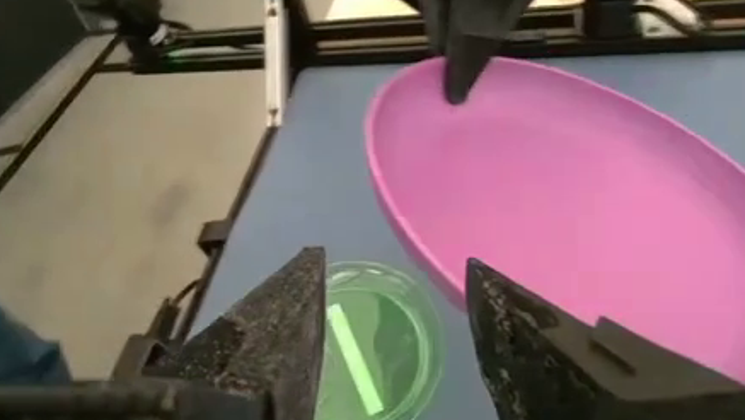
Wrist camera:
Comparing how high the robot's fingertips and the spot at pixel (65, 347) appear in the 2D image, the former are higher.
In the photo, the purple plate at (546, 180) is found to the right of the gripper.
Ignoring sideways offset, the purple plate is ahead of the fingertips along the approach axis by 159 mm.
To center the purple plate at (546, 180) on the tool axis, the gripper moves 94 mm to the right and 43 mm down.
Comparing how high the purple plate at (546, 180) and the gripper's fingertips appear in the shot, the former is higher.
